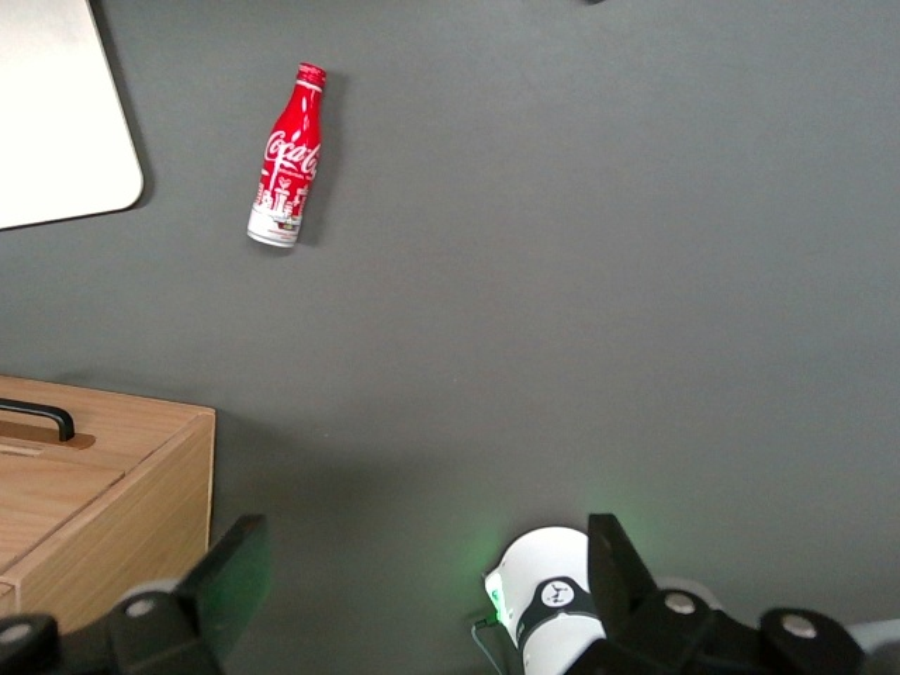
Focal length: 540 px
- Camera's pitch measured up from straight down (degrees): 16°
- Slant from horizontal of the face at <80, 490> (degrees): 88°
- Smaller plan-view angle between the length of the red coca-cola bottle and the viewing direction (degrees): 20°
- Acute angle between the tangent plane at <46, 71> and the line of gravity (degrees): 89°
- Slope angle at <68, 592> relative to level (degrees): 89°
